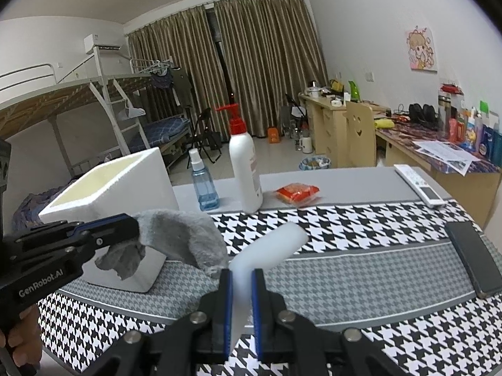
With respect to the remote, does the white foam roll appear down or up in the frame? down
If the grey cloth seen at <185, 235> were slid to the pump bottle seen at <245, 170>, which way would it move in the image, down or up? up
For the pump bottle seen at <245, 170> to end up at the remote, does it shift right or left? right
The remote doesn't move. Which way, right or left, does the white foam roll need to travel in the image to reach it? right
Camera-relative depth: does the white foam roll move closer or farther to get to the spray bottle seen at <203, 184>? farther
